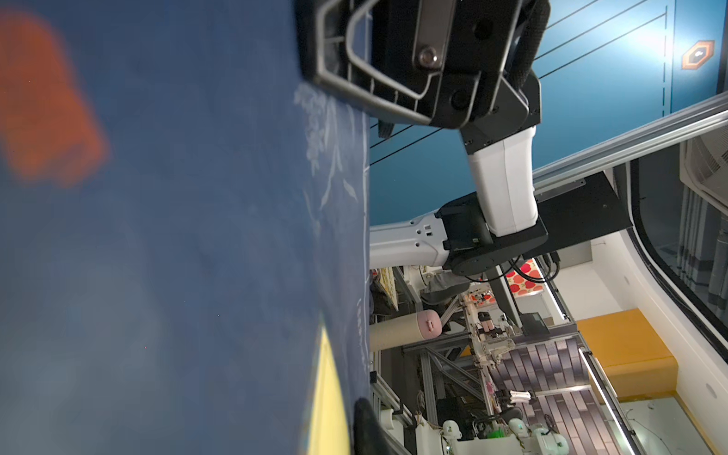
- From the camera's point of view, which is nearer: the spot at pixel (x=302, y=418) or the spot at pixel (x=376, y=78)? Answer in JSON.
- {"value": "spot at pixel (x=302, y=418)"}
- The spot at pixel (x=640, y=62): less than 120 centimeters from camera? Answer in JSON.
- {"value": true}
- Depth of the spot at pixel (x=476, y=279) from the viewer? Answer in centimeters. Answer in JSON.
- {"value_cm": 47.5}
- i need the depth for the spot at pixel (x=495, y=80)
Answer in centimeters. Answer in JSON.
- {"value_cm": 14.4}
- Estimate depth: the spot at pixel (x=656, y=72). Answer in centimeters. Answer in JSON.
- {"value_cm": 61.6}
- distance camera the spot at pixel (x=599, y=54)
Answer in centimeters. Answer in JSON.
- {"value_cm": 59.8}
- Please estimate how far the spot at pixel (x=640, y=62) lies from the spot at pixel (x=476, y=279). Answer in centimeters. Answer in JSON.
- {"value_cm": 48.7}
